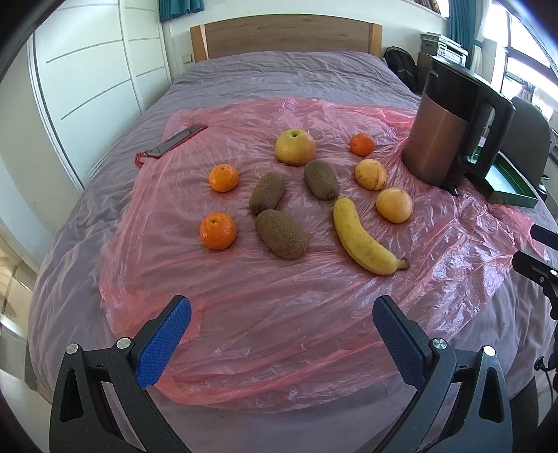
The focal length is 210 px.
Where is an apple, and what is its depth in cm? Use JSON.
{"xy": [295, 147], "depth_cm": 32.4}
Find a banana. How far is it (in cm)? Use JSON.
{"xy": [364, 238], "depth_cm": 22.6}
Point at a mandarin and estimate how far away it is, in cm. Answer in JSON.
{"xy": [218, 230], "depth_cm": 24.0}
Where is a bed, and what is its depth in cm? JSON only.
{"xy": [296, 73], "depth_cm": 89.8}
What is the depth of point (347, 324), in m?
0.172
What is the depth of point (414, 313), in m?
0.168
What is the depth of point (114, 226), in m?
0.280
